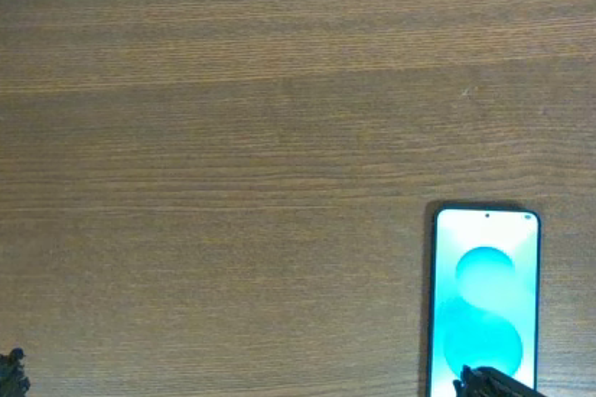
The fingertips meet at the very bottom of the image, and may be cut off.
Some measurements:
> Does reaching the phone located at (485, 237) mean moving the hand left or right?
That's right.
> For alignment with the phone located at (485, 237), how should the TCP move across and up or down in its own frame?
Shift 17.3 cm right and 9.0 cm down.
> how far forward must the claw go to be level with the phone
23.4 cm forward.
